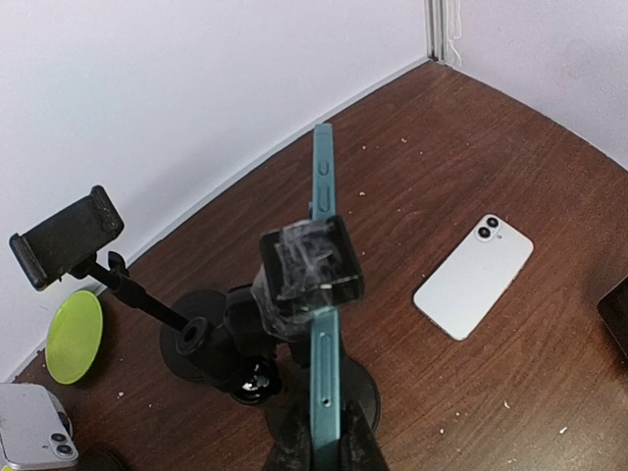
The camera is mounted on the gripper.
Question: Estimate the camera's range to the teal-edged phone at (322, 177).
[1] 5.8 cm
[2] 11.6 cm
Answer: 2

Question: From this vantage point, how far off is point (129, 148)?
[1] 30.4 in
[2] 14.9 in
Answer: 2

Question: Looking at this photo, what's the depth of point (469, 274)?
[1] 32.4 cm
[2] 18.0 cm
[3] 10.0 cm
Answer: 1

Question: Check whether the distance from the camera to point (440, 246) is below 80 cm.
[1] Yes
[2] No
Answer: 1

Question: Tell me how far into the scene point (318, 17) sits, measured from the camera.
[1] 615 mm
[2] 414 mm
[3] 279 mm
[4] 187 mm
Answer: 2

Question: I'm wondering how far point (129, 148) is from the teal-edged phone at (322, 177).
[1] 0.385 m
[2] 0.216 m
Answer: 1

